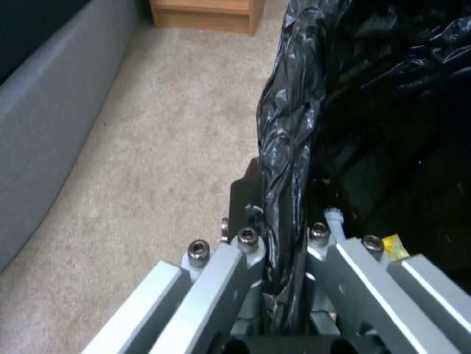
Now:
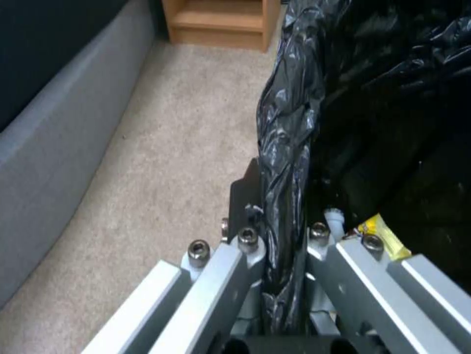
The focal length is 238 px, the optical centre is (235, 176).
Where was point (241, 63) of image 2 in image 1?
[227, 47]
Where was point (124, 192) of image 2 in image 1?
[105, 180]
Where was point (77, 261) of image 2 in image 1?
[56, 251]
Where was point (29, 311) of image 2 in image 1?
[5, 304]
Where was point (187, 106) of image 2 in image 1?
[171, 92]
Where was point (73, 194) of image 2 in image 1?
[51, 183]
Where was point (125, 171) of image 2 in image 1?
[107, 158]
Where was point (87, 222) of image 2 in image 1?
[66, 211]
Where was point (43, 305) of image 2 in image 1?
[20, 297]
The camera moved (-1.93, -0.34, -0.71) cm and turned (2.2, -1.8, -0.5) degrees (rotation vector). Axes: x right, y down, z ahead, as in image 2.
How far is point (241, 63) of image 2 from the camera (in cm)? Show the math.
Match in image 1: (227, 47)
Lens distortion: small, but non-square pixels can throw off triangulation
Depth ≈ 82.1 cm
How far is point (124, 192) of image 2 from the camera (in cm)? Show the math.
Match in image 1: (105, 180)
Lens distortion: small
Without the rotation = (105, 180) rotated by (-2.2, 1.8, 0.5) degrees = (114, 188)
Shift in x = 114 − 124 = -10 px
Pixels from centre = 114 − 235 = -121 px
Depth = (focal length × move right − pixels from centre × move ahead) / shift = (238 × (-1.93) − (-121) × (-0.71)) / (-10) = (-459.34 − 85.91) / (-10) = -545.25 / (-10) = 54.5 cm
